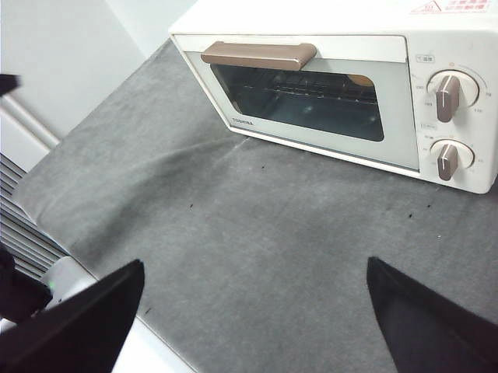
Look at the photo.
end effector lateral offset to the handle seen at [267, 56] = right: 11 mm
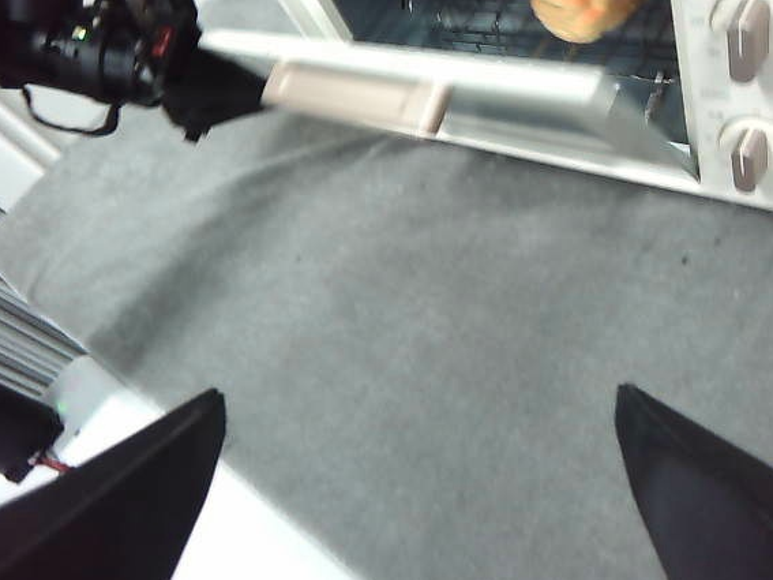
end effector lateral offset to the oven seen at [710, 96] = right: 143 mm
